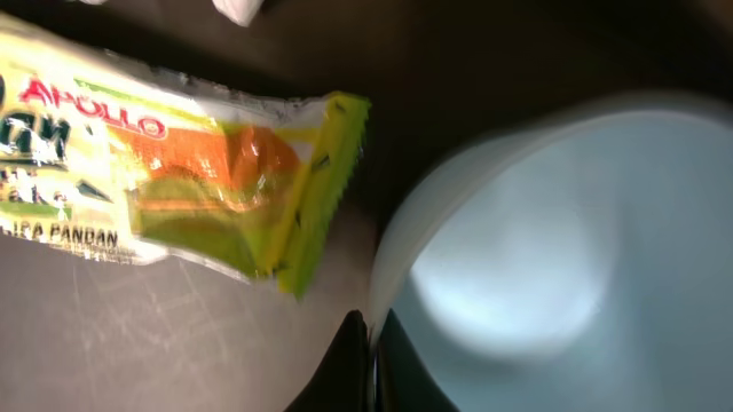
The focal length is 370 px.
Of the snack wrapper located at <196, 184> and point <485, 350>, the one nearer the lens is the snack wrapper located at <196, 184>.
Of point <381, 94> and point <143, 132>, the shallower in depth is point <143, 132>.
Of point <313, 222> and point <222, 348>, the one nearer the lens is point <313, 222>.
